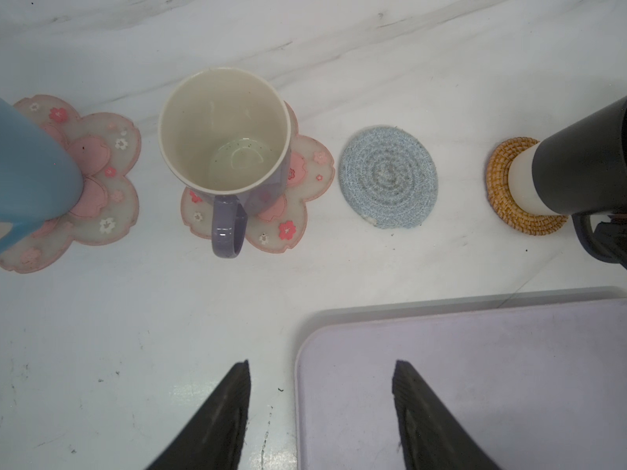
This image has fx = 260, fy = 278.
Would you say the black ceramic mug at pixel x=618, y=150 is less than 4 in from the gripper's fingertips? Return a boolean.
false
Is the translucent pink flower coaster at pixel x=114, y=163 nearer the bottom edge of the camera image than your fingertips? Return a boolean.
false
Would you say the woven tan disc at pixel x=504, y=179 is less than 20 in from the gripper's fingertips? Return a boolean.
true
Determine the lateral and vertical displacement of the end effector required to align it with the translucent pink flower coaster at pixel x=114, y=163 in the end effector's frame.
left by 7.8 in, up by 1.1 in
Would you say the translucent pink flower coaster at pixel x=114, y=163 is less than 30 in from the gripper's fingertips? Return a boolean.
true
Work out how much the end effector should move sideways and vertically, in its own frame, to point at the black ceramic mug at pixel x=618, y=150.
right by 8.2 in, up by 2.0 in
